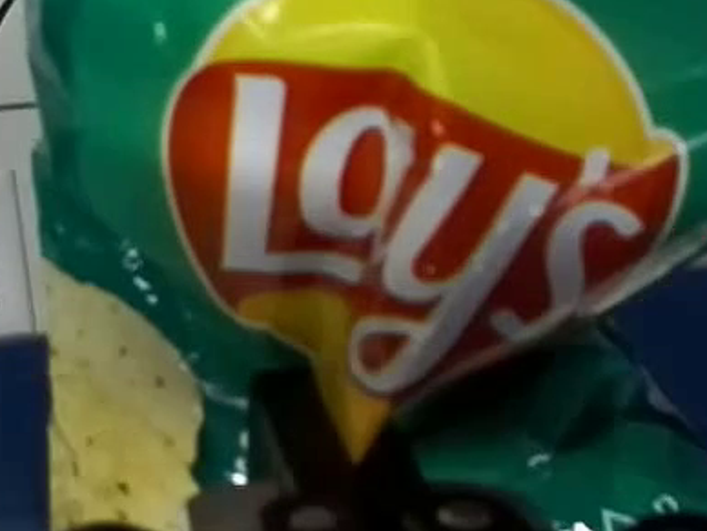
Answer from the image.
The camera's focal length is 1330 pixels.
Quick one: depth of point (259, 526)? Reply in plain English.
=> It's about 12.0 cm away.
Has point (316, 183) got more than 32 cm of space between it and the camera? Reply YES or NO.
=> NO
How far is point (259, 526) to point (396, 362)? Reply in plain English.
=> Close to 3.6 cm.
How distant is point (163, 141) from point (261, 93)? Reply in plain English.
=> I get 1.2 cm.
